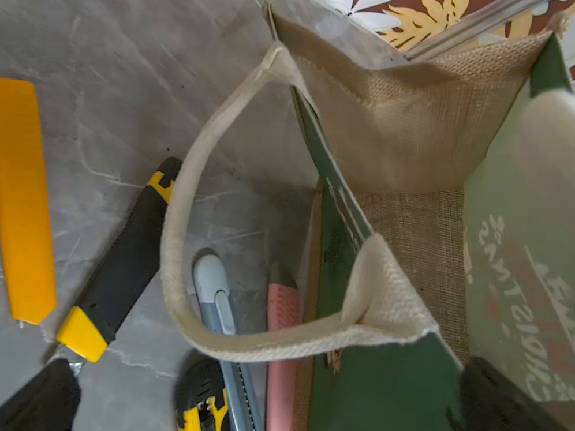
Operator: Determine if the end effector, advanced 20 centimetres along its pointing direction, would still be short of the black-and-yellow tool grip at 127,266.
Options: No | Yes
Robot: No
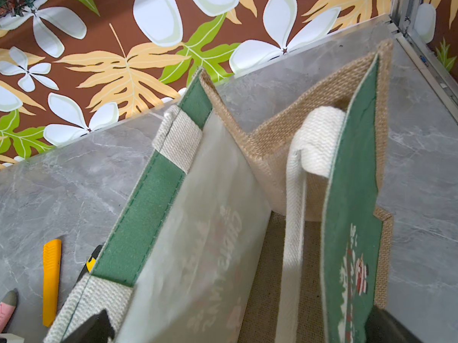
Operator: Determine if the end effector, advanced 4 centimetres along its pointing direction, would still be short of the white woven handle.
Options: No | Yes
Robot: Yes
